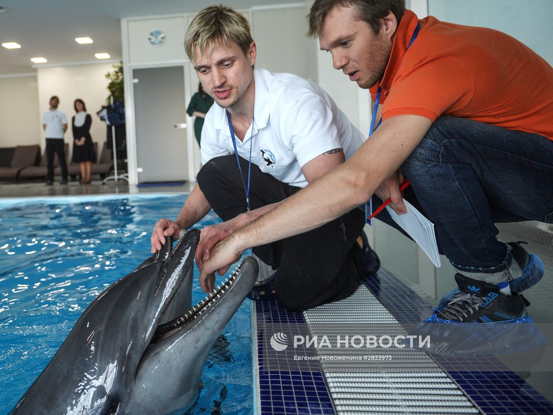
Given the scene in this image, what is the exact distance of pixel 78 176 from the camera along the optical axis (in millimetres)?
14703

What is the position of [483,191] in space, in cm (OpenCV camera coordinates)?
(70, -5, 161)

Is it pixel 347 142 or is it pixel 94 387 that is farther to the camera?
pixel 347 142

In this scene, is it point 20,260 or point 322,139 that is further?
point 20,260

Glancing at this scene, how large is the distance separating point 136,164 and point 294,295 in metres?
9.88

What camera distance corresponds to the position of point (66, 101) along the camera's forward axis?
630 inches

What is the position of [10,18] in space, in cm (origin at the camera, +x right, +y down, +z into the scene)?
(-582, -414, 1039)

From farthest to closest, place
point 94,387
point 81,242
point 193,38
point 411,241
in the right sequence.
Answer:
point 81,242, point 411,241, point 193,38, point 94,387

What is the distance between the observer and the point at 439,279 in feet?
7.93

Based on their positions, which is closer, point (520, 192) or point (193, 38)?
point (520, 192)

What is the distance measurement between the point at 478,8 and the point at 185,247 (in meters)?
3.49

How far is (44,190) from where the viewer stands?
393 inches

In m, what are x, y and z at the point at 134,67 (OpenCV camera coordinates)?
(-3.22, -3.18, 10.73)

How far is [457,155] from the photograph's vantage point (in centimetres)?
154

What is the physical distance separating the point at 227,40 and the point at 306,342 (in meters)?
1.29

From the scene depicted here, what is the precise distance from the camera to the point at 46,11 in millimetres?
10023

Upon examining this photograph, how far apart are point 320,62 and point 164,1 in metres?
3.73

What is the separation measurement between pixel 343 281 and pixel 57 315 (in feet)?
5.27

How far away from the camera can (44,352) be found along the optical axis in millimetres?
2154

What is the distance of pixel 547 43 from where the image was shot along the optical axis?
2977 mm

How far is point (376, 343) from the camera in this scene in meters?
1.66

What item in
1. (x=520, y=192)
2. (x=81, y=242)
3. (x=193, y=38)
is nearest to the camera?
(x=520, y=192)

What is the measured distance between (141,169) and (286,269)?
9833 mm
